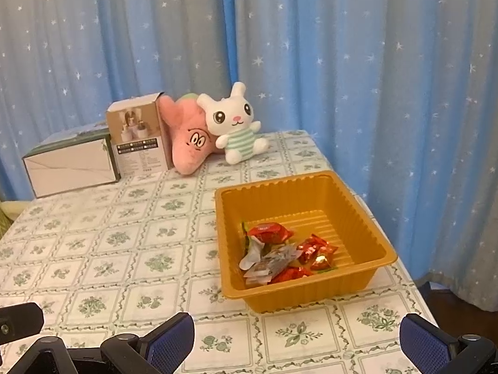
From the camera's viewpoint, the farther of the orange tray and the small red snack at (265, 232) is the orange tray.
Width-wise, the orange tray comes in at 22.1 cm.
